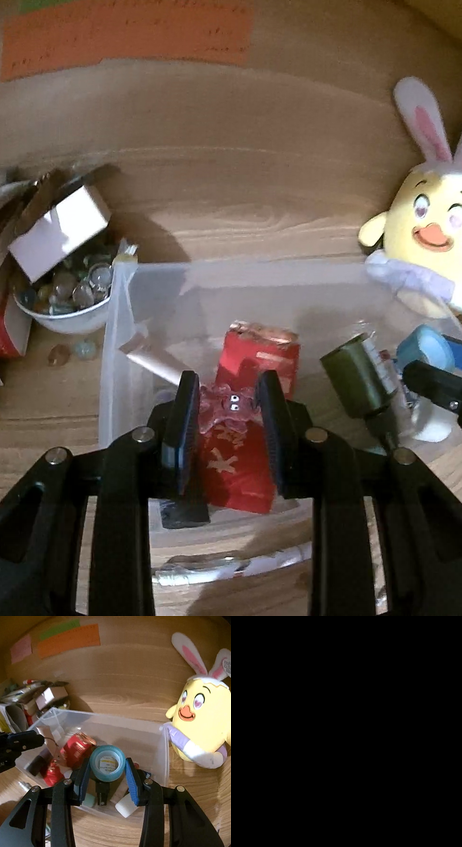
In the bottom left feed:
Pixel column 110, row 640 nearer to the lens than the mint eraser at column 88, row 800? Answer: nope
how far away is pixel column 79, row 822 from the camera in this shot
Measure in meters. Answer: I'd say 0.121 m.
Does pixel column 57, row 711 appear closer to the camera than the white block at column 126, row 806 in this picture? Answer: nope
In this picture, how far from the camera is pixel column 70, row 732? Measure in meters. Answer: About 0.270 m from the camera.
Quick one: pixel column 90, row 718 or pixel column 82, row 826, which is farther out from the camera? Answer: Pixel column 90, row 718, it's more distant.
